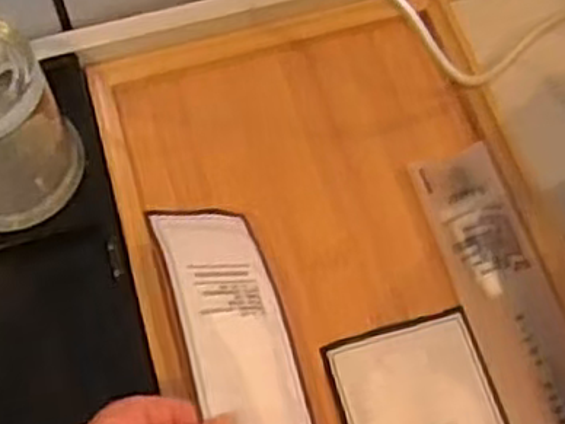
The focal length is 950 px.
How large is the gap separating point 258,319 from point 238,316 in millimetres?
11

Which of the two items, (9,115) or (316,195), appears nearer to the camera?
(9,115)

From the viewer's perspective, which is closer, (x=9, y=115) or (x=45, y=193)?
(x=9, y=115)

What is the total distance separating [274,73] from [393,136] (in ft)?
0.264

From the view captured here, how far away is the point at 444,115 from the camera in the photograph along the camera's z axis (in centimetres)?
54.9

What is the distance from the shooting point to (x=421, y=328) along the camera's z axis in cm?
49.1

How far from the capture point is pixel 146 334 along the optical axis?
0.480 metres

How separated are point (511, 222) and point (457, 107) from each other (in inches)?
3.15

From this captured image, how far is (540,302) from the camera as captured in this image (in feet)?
1.614

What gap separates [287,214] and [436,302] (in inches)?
3.75

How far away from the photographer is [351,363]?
1.599 ft

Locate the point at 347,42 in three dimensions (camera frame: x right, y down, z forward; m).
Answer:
(0.039, -0.102, 0.569)

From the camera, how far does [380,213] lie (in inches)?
20.86

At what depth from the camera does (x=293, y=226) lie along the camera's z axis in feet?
1.741

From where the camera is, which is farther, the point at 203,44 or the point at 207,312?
the point at 203,44

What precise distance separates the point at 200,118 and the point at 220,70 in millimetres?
33

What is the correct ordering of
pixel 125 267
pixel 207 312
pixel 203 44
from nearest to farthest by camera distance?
pixel 207 312 < pixel 125 267 < pixel 203 44

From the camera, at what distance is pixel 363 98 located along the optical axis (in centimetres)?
55.8

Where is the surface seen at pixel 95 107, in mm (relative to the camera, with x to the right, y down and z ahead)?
(-107, -60, 545)

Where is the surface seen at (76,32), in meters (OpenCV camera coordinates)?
(-0.119, -0.104, 0.547)

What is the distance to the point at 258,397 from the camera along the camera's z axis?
0.440m

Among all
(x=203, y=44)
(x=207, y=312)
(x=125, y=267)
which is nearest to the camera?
(x=207, y=312)

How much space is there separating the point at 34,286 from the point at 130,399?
0.116m
